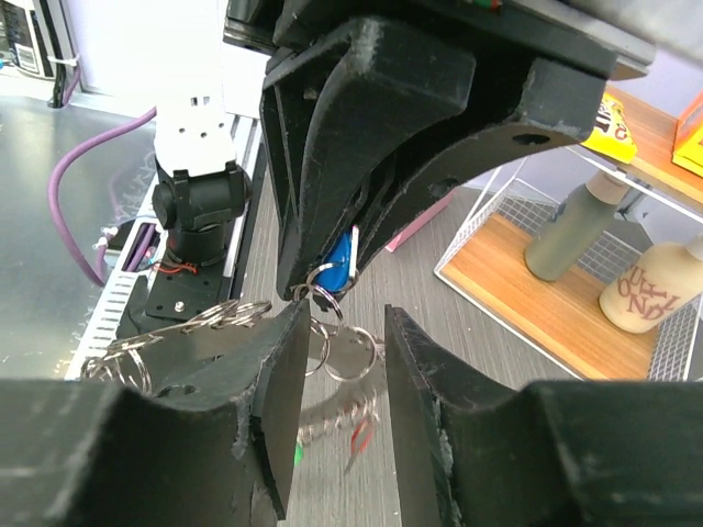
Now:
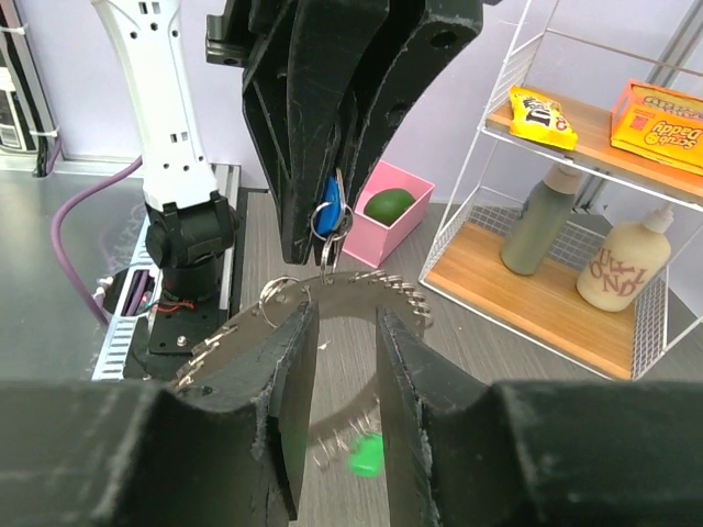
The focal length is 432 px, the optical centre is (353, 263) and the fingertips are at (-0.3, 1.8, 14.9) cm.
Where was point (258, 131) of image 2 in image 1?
[273, 138]
